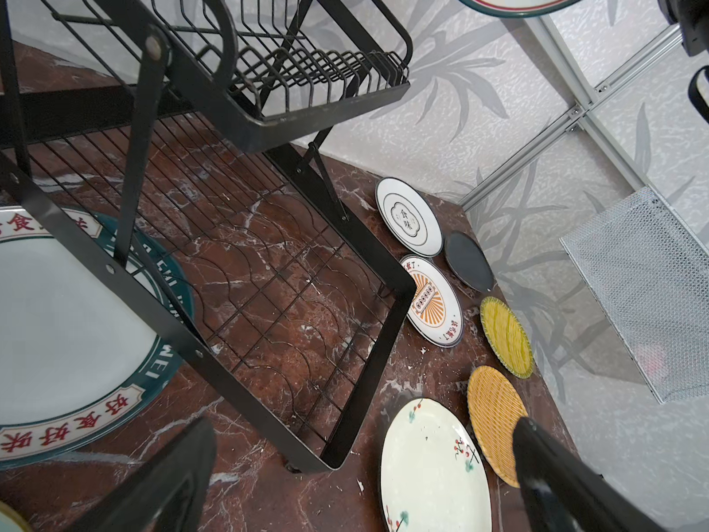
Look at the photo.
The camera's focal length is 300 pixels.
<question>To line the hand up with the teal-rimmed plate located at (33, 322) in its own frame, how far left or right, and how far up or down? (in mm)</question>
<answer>269 mm to the left; 60 mm down.</answer>
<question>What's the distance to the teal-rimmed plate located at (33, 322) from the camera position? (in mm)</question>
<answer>241 mm.</answer>
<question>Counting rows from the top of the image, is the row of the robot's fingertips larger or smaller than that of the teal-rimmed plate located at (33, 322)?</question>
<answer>Larger.</answer>
